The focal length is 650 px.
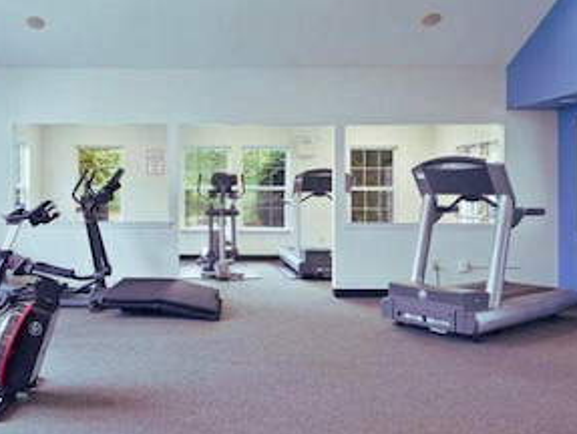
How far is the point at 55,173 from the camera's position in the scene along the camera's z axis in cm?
1041

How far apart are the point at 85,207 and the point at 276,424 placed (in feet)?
13.2

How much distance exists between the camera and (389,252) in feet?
23.9

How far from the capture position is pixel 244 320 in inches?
237

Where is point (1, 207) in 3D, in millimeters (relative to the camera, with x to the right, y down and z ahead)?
(-3119, -99, 6959)

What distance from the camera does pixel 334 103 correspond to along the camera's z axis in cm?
712

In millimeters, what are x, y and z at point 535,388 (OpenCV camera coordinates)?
(1515, 1056, 4100)

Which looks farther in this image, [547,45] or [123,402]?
[547,45]

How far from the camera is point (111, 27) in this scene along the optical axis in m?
6.35

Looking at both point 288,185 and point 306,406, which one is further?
point 288,185

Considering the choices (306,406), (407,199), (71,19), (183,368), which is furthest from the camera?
(407,199)

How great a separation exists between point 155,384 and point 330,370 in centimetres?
117

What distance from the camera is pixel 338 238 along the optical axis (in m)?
7.25

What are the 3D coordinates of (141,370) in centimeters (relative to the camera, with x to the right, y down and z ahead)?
(-99, 103, 436)

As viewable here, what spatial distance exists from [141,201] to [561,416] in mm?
8028

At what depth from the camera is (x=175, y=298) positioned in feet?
19.8

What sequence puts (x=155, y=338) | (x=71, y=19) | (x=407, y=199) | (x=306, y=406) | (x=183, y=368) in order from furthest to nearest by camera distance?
(x=407, y=199)
(x=71, y=19)
(x=155, y=338)
(x=183, y=368)
(x=306, y=406)

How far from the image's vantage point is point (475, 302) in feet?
17.3

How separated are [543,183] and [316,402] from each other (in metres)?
4.57

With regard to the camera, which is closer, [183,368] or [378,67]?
[183,368]

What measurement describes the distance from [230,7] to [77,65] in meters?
1.91

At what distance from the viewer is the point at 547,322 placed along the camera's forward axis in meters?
6.08

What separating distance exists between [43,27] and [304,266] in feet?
14.2
